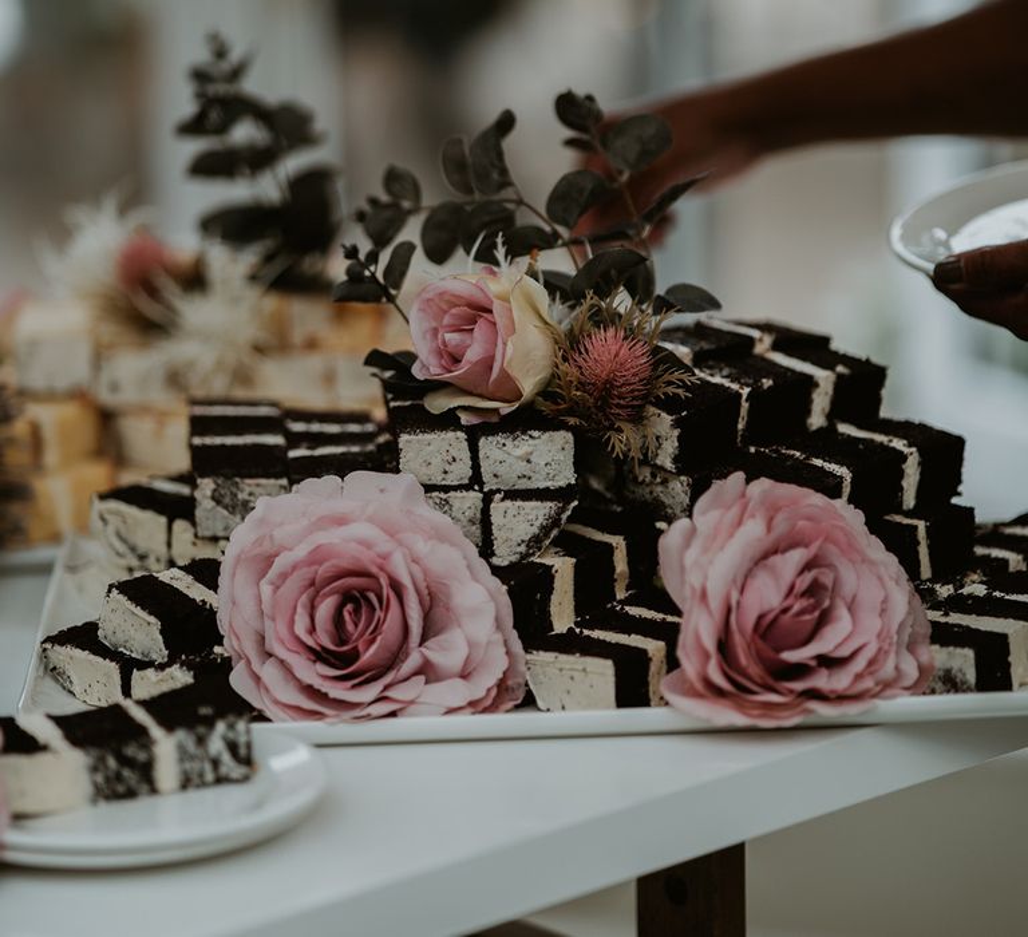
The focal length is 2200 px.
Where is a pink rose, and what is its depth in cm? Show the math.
Location: (363, 608)
Opposite edges: (224, 562), (524, 659)
Span in the image = sqrt((524 - 224)**2 + (659 - 562)**2) = 315 px
Real span ~ 9.9 cm
Distance = focal length * real span / span in the image = 2200 * 9.9 / 315 = 69.1 cm
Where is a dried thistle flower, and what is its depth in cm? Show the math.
Location: (612, 375)
Opposite edges: (607, 299), (616, 457)
Span in the image = sqrt((616 - 607)**2 + (457 - 299)**2) = 158 px
Real span ~ 5.3 cm
Distance = focal length * real span / span in the image = 2200 * 5.3 / 158 = 73.8 cm
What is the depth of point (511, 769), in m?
0.666
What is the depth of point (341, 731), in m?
0.681
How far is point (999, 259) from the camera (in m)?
0.737
